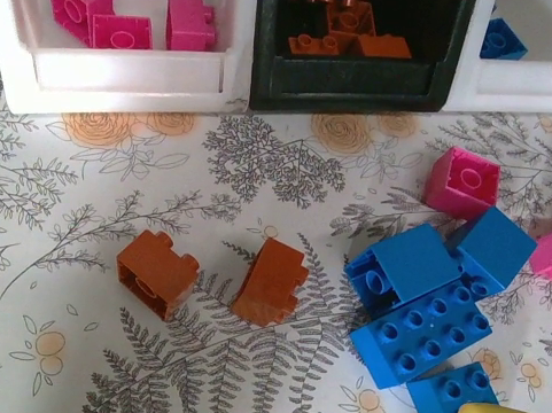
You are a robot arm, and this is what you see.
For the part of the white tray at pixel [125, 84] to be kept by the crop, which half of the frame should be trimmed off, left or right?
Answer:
Right
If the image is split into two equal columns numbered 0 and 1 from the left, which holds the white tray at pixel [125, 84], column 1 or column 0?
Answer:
Column 0
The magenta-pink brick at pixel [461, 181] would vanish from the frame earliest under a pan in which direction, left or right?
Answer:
Left
